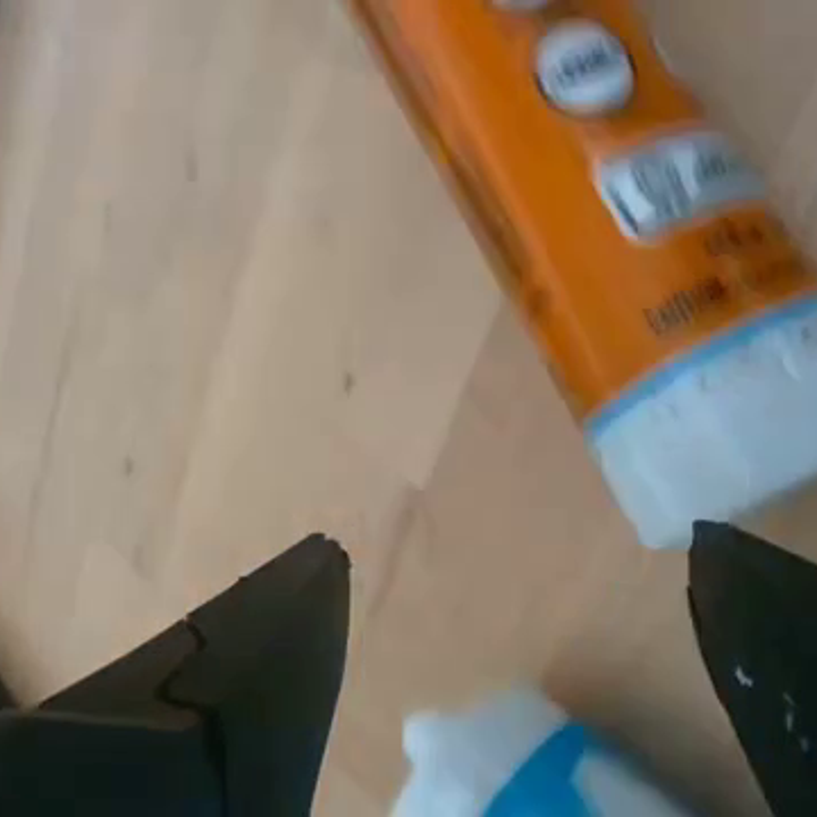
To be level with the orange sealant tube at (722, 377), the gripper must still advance 17 mm.
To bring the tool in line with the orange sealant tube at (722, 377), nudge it right.
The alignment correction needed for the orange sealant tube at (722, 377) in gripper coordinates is 35 mm right and 21 mm up.
